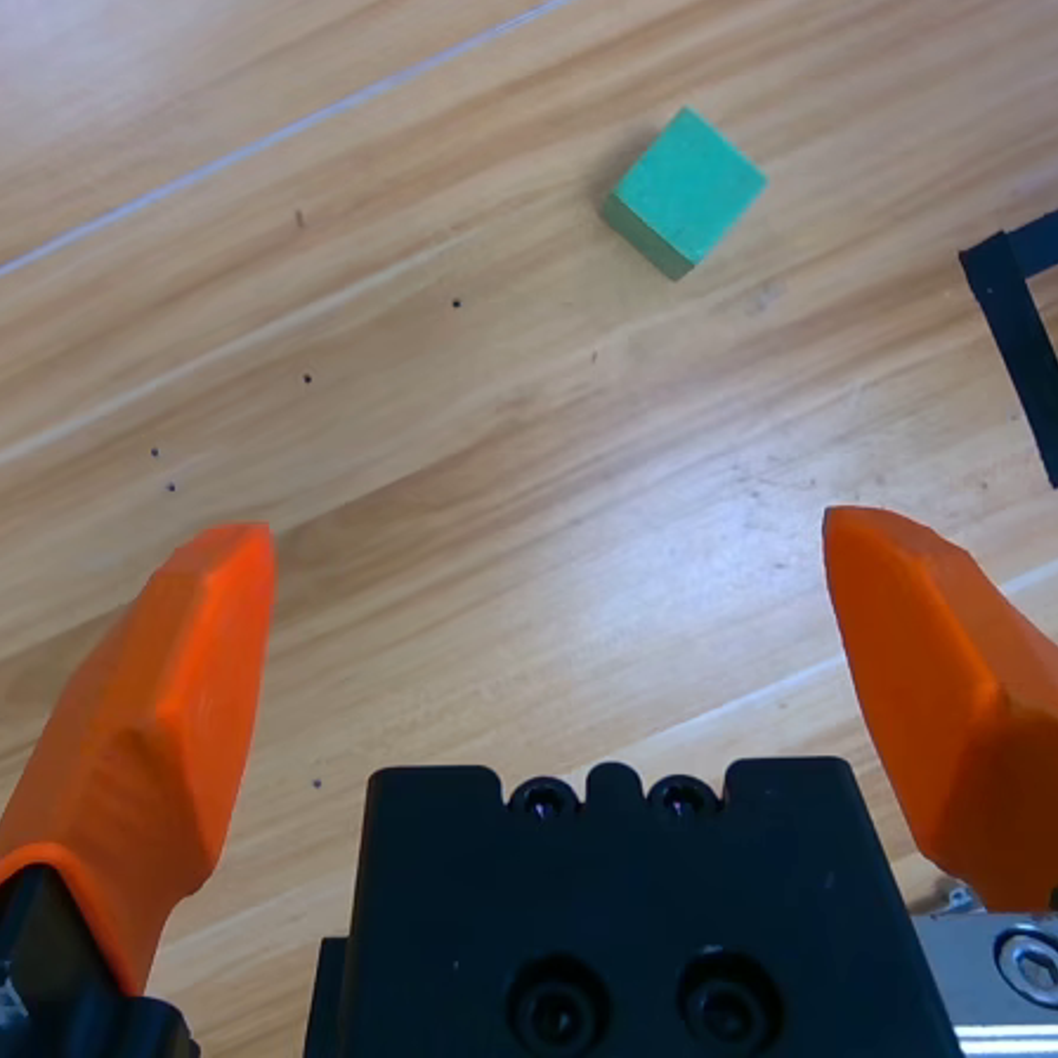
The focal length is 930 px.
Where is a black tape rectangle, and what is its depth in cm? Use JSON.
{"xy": [1007, 310], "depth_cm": 36.7}
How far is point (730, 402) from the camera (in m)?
0.372
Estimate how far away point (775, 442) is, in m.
0.373
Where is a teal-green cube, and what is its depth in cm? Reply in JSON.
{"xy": [686, 190], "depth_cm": 32.6}
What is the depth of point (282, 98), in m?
0.364
